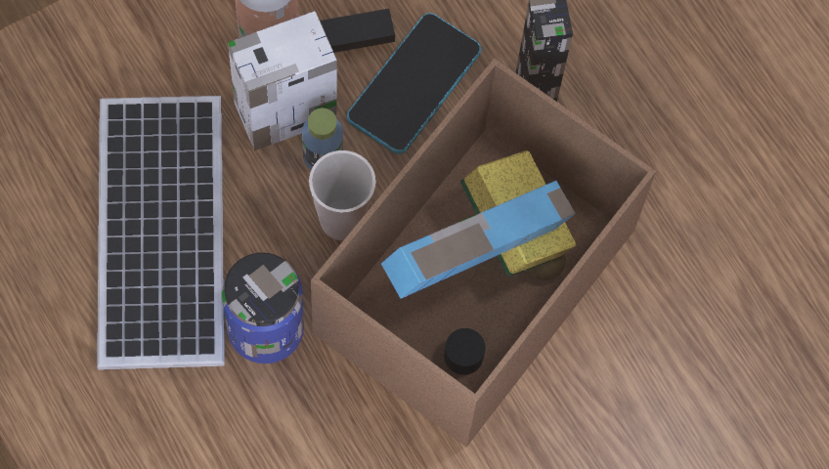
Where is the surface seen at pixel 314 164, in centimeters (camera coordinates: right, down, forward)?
(-10.6, -7.4, 231.2)

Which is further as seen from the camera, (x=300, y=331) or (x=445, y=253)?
(x=300, y=331)

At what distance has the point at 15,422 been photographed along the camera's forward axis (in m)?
2.23

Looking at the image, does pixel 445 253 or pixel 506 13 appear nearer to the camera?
pixel 445 253

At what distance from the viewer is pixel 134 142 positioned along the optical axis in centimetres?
232.0

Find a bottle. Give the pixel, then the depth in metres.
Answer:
[321,136], 2.252 metres

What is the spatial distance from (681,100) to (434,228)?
311 millimetres

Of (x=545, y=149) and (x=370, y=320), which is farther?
(x=545, y=149)

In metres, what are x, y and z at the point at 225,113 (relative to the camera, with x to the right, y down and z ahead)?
(-0.204, -0.130, 2.353)

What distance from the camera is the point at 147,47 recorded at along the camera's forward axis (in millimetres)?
2377

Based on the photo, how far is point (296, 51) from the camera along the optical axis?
7.249ft

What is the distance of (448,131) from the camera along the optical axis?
219.8 cm

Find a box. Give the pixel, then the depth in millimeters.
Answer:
(477,238), 2120 millimeters

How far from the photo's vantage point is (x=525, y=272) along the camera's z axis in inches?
90.50

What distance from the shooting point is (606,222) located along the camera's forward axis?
232.1 cm

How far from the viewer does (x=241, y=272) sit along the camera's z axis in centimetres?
214.9

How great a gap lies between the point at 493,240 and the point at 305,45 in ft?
0.94

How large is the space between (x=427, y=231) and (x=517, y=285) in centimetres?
11.2

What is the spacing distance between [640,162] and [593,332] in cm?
21.2
